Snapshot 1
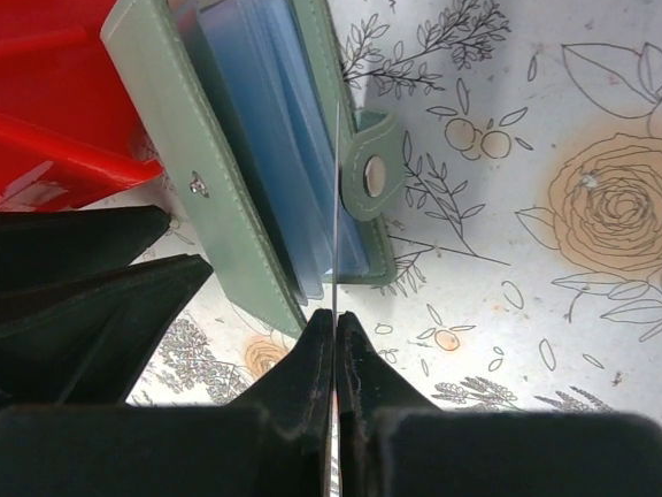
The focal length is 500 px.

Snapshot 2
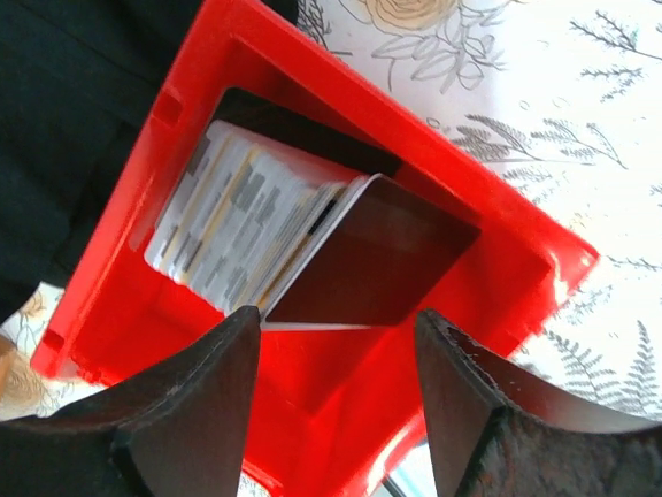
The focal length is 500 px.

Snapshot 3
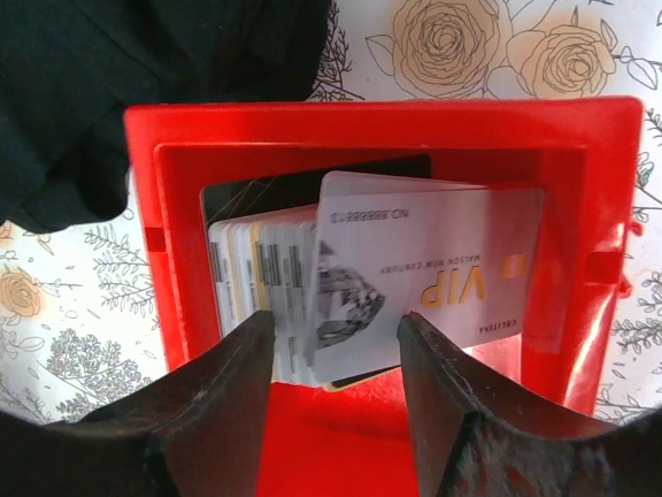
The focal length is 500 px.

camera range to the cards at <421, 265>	13.6 cm
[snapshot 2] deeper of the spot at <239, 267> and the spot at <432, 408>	the spot at <239, 267>
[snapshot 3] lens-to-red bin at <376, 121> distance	11.2 cm
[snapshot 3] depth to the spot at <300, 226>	13.1 cm
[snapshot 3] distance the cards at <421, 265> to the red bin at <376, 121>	4.3 cm
